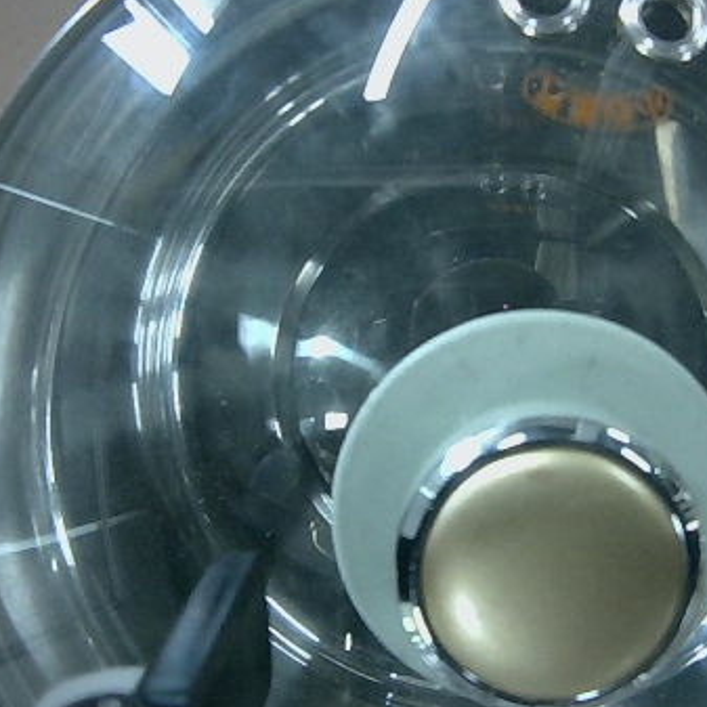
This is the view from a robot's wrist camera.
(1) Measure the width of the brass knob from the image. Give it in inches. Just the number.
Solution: 1.5
